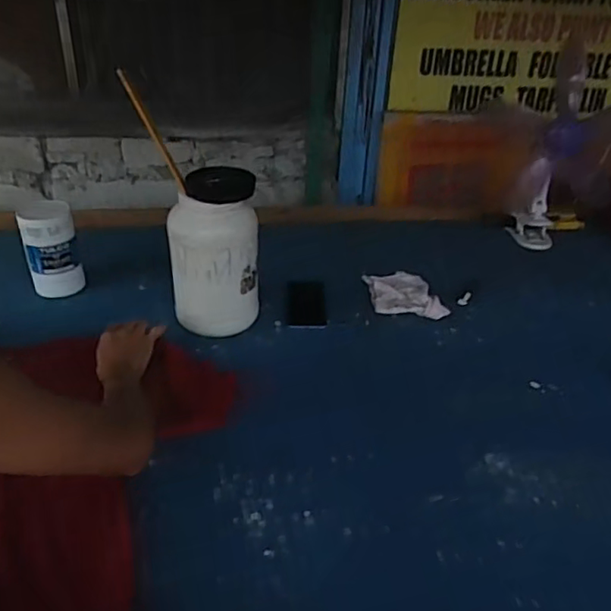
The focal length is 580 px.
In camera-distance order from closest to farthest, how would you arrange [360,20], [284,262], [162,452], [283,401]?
1. [162,452]
2. [283,401]
3. [284,262]
4. [360,20]

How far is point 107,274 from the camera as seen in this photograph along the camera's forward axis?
122.5cm

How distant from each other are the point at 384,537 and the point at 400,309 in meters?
0.529

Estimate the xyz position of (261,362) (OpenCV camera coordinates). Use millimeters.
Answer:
(-76, 98, 992)

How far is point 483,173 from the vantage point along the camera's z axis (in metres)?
1.709

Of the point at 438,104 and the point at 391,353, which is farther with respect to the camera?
the point at 438,104

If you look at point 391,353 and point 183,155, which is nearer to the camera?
point 391,353

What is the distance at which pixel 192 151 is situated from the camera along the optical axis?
164.4 cm

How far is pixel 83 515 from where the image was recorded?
70.2 cm

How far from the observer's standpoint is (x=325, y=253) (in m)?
1.246

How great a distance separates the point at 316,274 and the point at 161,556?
684mm

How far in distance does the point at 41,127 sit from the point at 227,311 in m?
0.949

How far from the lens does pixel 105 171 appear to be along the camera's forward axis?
5.366ft

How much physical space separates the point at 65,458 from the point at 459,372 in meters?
0.632

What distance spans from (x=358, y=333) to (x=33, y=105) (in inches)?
45.07

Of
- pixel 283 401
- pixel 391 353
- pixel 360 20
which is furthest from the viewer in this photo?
pixel 360 20

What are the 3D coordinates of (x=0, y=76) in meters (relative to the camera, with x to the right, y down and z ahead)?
(-0.810, -0.607, 1.540)

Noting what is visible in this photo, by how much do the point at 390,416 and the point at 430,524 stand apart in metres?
0.186

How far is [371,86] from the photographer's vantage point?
1.603 m

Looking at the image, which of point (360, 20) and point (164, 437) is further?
point (360, 20)

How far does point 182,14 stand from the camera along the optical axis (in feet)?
4.934

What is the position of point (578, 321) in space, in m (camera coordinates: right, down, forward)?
(0.522, 0.031, 1.108)

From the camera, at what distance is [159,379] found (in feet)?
2.939
